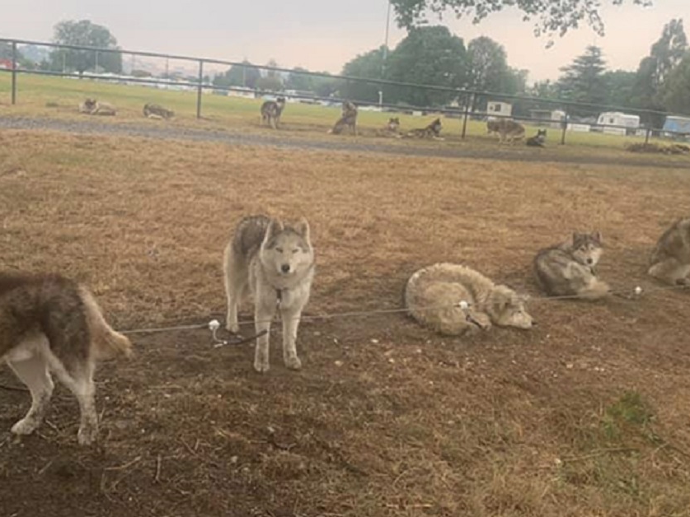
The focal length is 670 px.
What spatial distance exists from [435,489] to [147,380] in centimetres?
133

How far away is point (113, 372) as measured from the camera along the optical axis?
117 inches

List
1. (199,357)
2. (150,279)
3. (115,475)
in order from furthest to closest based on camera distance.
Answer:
(150,279) > (199,357) > (115,475)

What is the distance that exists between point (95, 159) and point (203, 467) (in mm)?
3147

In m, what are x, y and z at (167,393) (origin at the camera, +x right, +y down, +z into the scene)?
(-0.75, 0.57, 2.85)

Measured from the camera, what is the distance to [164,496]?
2221 millimetres

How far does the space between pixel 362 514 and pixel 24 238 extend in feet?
9.27

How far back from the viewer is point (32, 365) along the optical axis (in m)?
2.46

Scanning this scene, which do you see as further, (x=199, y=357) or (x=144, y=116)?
(x=144, y=116)

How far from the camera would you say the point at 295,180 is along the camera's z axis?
559 cm

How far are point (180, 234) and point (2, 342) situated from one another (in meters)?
2.54

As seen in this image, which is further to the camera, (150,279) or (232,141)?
(232,141)

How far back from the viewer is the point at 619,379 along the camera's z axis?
144 inches

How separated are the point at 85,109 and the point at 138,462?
2.80 m

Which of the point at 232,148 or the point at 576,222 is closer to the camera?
the point at 232,148

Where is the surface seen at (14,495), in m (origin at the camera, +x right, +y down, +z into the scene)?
(-1.03, 0.74, 2.12)

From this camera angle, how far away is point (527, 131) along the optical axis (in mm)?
6767

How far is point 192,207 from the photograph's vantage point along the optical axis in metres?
4.99

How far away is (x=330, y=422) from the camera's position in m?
2.81

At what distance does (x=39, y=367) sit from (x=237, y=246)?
4.58 ft

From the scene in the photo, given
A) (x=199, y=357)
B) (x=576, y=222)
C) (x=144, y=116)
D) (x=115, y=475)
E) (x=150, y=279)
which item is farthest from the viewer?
(x=576, y=222)

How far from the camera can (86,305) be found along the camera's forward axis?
7.65ft

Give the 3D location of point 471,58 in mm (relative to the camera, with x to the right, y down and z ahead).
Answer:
(1053, -1674, 5575)
